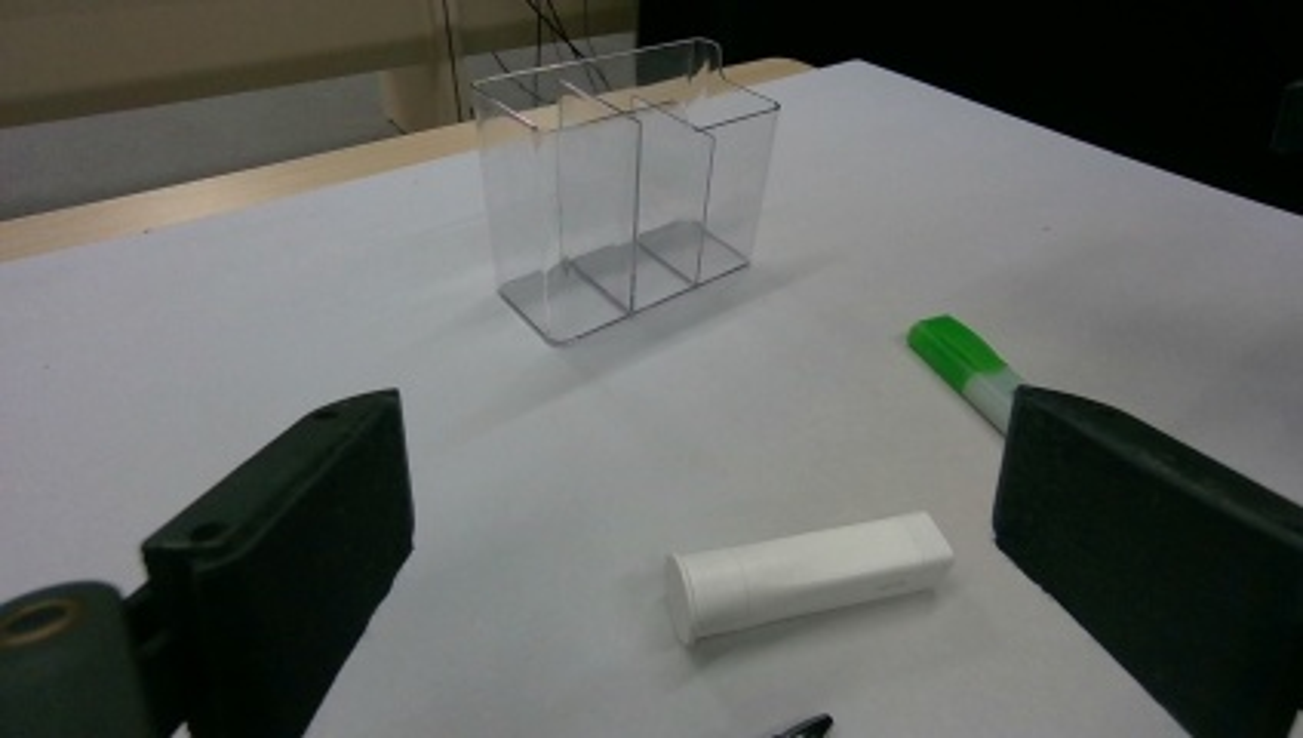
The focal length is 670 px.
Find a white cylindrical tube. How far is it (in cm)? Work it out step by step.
Pixel: (739, 588)
Opposite edges: (800, 537), (817, 609)
Apparent span = sqrt((817 - 800)^2 + (609 - 537)^2) = 74 px
Physical span: about 2.2 cm
Distance = focal length * physical span / apparent span = 670 * 2.2 / 74 = 19.9 cm
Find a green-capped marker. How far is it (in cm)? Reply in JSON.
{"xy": [948, 345], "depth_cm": 29.8}
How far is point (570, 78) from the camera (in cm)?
29.8
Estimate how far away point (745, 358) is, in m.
0.306
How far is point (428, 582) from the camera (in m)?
0.215
